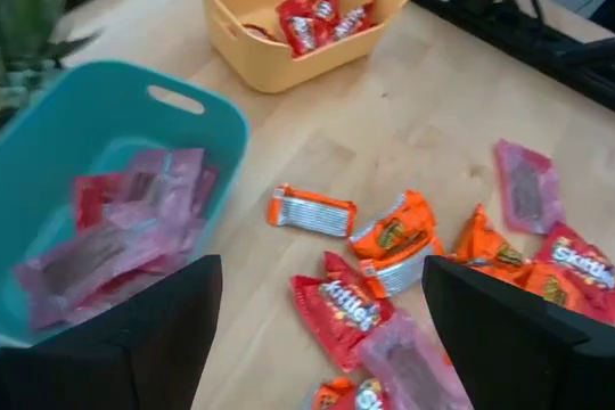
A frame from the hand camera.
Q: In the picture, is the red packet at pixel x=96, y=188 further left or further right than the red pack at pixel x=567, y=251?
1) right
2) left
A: 2) left
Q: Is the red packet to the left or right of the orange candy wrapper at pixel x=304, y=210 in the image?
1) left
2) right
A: 1) left
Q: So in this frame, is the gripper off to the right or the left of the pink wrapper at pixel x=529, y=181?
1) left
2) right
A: 1) left
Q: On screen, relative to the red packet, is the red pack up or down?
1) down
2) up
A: 1) down
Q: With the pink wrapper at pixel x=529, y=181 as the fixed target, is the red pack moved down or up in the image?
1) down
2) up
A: 2) up
